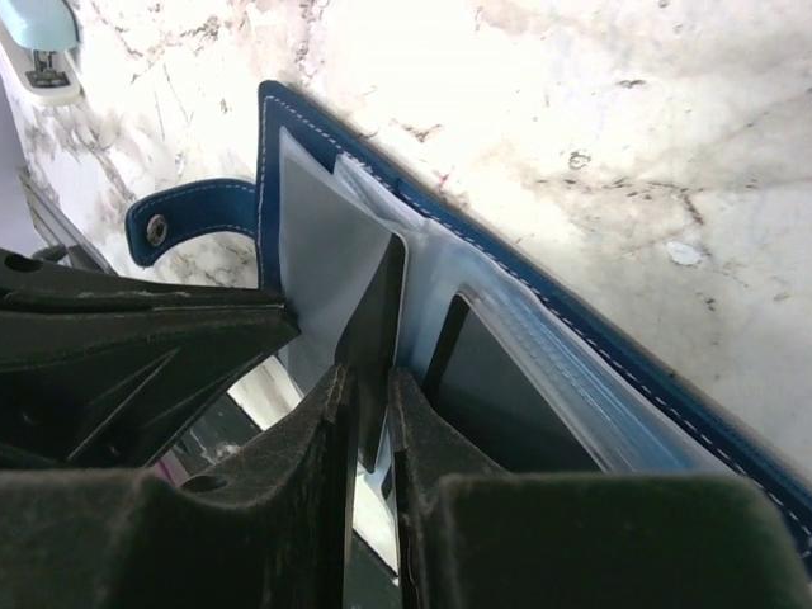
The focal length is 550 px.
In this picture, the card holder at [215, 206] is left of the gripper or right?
left

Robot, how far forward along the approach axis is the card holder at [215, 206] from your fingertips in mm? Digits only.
66

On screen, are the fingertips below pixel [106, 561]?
no

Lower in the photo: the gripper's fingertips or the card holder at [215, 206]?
the gripper's fingertips

